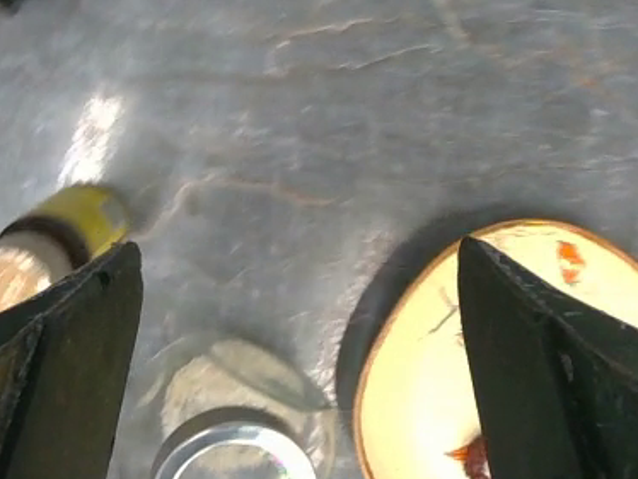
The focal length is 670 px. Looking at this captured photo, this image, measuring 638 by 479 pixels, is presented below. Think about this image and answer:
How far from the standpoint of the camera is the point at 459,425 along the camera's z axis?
39.2 cm

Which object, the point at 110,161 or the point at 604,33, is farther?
the point at 604,33

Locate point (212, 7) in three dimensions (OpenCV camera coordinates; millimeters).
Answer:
(-57, -123, 343)

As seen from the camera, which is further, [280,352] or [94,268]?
[280,352]

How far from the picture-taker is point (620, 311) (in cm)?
39.7

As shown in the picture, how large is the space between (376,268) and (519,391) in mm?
271

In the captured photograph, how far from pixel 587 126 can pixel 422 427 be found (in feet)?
0.651

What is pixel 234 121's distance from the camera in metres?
0.355

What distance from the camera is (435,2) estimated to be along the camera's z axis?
364 mm

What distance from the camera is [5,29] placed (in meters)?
0.327

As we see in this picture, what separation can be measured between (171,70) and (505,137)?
0.629ft

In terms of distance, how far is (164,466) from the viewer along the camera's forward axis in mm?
270

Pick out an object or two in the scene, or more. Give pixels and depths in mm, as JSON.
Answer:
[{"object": "plate", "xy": [434, 398], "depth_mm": 386}]

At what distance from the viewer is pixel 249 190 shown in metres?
0.362

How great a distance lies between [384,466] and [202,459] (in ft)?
0.443

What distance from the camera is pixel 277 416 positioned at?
29.0 cm

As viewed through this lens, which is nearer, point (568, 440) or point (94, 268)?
point (568, 440)

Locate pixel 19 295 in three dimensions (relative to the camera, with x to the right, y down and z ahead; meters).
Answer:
(-0.092, 0.017, 0.206)
